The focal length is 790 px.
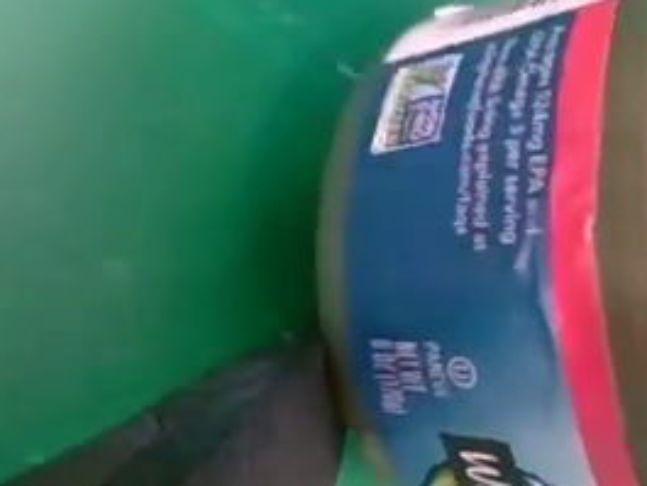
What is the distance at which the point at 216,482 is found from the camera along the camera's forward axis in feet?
0.234

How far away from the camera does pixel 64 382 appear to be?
0.103 meters

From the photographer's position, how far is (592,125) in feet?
0.260

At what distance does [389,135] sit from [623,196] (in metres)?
0.032

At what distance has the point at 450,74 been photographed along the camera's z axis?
0.096 meters

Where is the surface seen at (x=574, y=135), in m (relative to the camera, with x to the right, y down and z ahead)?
(0.026, -0.011, 0.080)

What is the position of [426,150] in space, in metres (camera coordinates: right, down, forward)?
(0.012, -0.011, 0.093)

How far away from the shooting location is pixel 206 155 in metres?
0.117

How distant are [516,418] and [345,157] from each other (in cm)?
3.8

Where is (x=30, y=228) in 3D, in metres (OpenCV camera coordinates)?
(-0.033, -0.002, 0.104)

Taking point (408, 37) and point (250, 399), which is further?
point (408, 37)

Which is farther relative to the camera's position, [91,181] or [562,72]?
[91,181]

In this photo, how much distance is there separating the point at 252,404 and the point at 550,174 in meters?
0.037

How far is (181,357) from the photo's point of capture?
0.111 meters

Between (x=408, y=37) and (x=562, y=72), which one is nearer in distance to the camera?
(x=562, y=72)

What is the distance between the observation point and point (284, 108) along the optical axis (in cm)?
12.4

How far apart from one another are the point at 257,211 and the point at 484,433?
0.048 meters

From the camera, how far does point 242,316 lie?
11.6cm

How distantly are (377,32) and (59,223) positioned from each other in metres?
0.061

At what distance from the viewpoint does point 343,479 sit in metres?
0.121

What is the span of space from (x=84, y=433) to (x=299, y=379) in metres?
0.030
